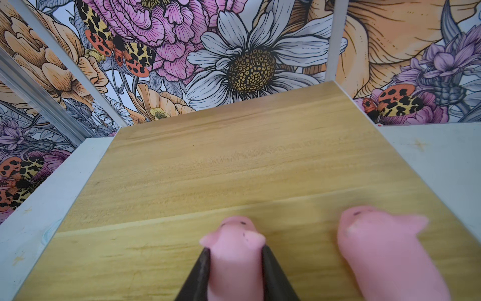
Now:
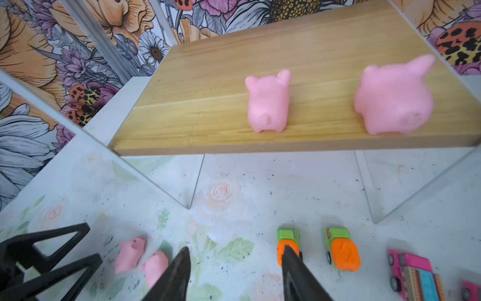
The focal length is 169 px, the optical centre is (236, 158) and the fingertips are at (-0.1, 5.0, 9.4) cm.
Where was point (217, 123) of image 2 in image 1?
[168, 270]
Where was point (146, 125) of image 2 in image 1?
[67, 272]
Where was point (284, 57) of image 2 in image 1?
[246, 154]
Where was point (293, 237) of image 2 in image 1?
out of view
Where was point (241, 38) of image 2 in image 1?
[198, 122]
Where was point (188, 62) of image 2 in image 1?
[135, 155]
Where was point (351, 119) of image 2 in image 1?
[338, 268]
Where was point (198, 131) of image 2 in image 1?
[139, 290]
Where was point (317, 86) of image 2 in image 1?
[288, 204]
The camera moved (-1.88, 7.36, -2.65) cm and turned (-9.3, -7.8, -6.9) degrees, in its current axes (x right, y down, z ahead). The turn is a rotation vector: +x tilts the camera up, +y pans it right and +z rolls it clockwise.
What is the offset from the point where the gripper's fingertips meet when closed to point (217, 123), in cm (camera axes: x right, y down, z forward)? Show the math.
Match in image 1: (168, 270)
Lens distortion: small
Without the rotation = (168, 270) rotated by (9.3, 7.8, 6.9) degrees = (188, 224)
Parallax in y = 224 - 123 = 101 px
Pixels from centre = 224 - 158 = 66 px
Depth = (focal length · move down - pixels from centre · move ahead) / parallax = (169 · 7.36 - 66 · (-2.65)) / 101 = (1243.84 - (-174.9)) / 101 = 1418.74 / 101 = 14.0 cm
Right of the camera ≈ -1.5 cm
Down from the camera ≈ -2.7 cm
Offset = (right, down, depth) - fingertips = (-1.5, -2.7, 14.0) - (-0.1, 5.0, 9.4) = (-1.4, -7.7, 4.6) cm
Would the fingertips close on that exact spot? no
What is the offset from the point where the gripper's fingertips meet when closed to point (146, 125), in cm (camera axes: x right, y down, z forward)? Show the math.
Match in image 1: (67, 272)
Lens distortion: small, but non-square pixels can throw off triangulation
Depth by eye ≈ 17.6 cm
Right of the camera ≈ -9.3 cm
Down from the camera ≈ -3.3 cm
Offset = (right, down, depth) - fingertips = (-9.3, -3.3, 17.6) - (-0.1, 5.0, 9.4) = (-9.2, -8.3, 8.2) cm
Would the fingertips close on that exact spot? no
